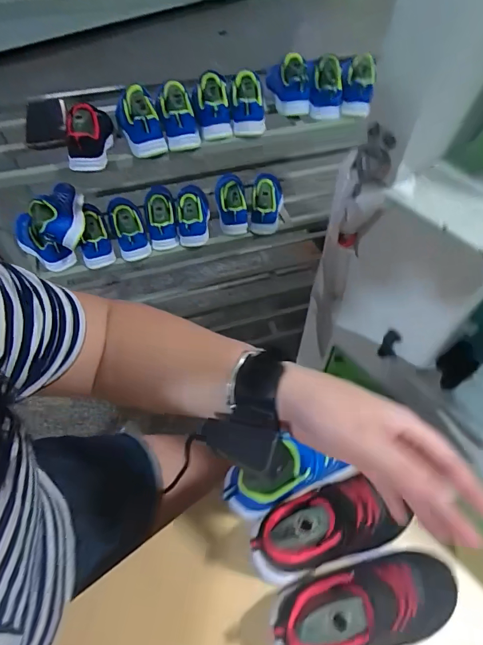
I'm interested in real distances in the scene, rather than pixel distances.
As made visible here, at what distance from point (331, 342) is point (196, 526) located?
259 millimetres

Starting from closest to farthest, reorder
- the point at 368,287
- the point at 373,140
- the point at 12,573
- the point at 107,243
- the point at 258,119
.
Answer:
the point at 12,573 < the point at 373,140 < the point at 368,287 < the point at 258,119 < the point at 107,243

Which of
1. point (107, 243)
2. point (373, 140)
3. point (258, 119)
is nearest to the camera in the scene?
point (373, 140)

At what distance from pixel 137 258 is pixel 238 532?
63.3 cm

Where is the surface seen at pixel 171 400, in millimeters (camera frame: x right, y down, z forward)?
(-61, 68, 353)

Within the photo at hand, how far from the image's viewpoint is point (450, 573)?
1.307ft

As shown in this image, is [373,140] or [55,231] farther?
[55,231]

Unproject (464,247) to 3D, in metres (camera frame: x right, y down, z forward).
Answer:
(0.167, -0.056, 0.303)

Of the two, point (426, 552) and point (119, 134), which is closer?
point (426, 552)

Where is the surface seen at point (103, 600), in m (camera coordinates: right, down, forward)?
(-0.136, 0.274, 0.399)

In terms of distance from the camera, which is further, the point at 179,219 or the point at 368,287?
the point at 179,219

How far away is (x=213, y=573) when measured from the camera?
1.354ft

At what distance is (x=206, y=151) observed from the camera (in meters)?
0.749

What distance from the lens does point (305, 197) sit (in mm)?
1081

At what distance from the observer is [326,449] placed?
12.81 inches

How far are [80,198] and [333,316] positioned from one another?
2.088ft

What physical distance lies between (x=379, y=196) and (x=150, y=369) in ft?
0.793

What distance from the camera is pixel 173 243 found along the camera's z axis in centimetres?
91.2

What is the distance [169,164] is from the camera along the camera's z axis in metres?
0.751

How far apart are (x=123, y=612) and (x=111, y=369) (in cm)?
24.0

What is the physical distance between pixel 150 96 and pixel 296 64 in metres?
0.293

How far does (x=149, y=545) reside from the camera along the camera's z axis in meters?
0.426

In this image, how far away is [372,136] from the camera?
314mm
